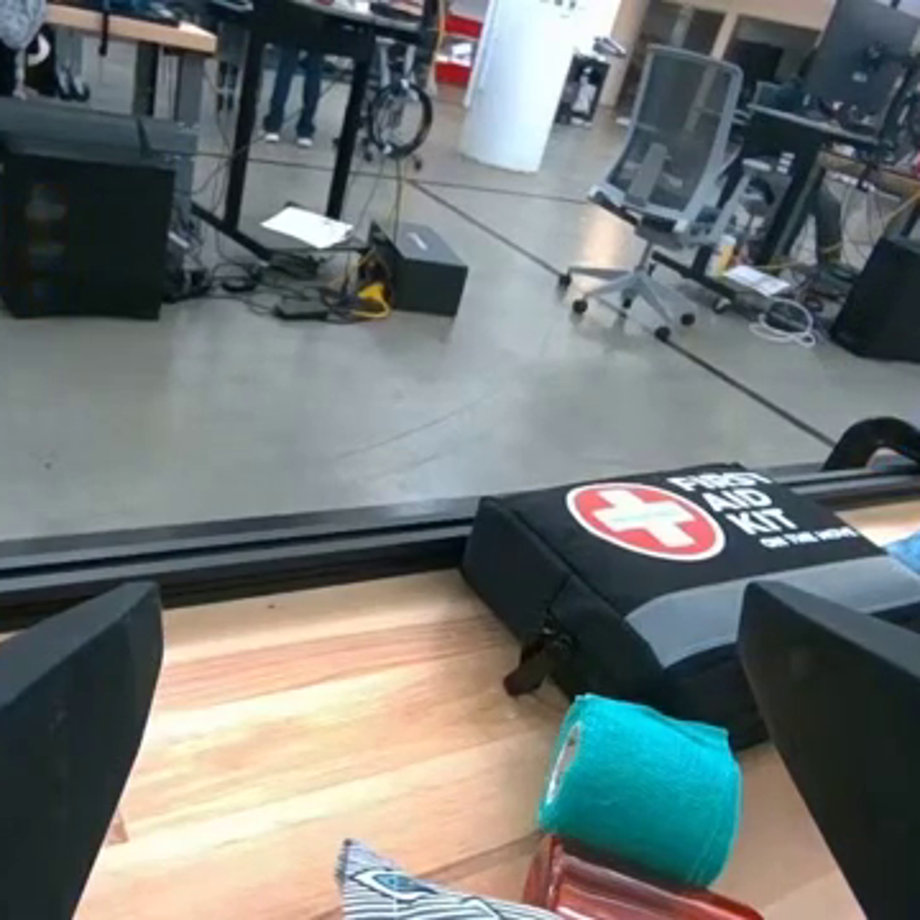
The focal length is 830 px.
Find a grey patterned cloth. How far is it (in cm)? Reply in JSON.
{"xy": [366, 880], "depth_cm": 19.8}
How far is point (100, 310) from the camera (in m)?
2.688
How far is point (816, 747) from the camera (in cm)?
9.1
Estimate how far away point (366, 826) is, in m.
0.268
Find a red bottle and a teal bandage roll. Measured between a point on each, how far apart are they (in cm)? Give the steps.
Red bottle: at (583, 877), depth: about 24.0 cm
Teal bandage roll: at (640, 803), depth: about 25.0 cm
Difference across the image: about 2.6 cm
Depth difference = 25.0 - 24.0 = 1.0 cm
Total distance = sqrt(difference across the image^2 + depth difference^2) = sqrt(2.6^2 + 1.0^2) = 2.8 cm
